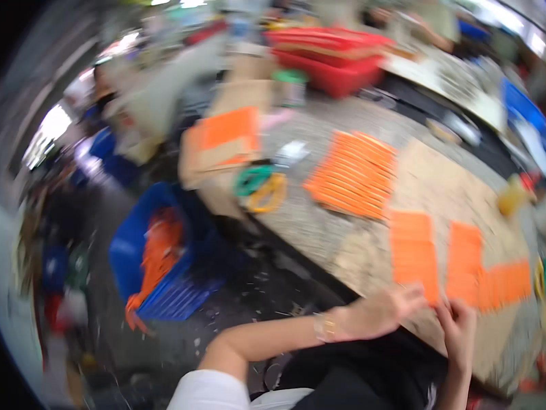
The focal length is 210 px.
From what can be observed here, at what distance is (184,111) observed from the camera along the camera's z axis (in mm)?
701

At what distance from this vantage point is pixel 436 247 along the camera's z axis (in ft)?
1.019

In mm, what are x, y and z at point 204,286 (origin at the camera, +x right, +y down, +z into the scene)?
(-375, 430, 1026)

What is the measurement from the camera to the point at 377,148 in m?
0.440

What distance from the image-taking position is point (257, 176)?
1.639 feet

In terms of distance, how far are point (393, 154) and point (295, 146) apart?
24.6cm

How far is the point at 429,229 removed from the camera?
334 mm

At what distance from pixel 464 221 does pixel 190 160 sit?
742 millimetres

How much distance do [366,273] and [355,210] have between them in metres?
0.126

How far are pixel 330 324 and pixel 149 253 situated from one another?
1.031m

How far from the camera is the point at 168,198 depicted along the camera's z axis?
99.7 centimetres

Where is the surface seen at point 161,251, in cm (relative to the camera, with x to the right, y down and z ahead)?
(-56.5, 22.5, 93.6)

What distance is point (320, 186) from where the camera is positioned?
440mm

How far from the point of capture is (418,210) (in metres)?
0.359

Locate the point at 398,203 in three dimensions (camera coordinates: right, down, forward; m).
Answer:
(0.257, -0.003, 0.377)

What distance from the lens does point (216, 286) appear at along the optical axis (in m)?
1.066
